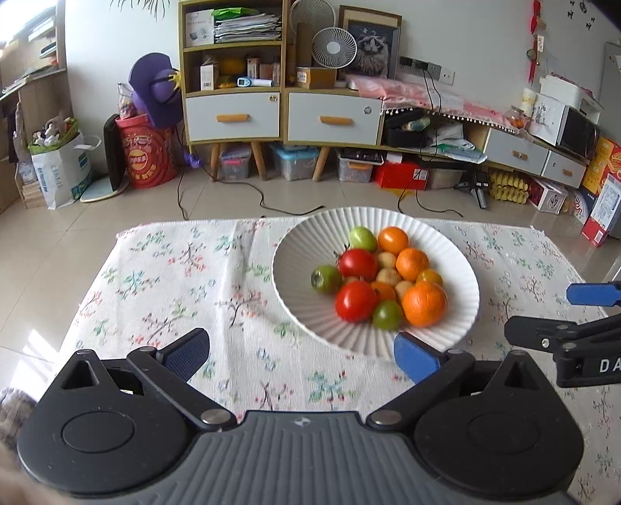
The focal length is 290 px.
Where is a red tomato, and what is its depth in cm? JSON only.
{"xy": [356, 298], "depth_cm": 24.1}
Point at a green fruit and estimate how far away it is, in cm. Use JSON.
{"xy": [326, 279], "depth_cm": 26.5}
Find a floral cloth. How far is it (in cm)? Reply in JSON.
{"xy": [169, 279], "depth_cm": 31.3}
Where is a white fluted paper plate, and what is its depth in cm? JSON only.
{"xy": [307, 248], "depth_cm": 31.5}
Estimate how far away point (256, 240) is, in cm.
37.1
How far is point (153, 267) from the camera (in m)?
0.327
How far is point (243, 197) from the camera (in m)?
1.108
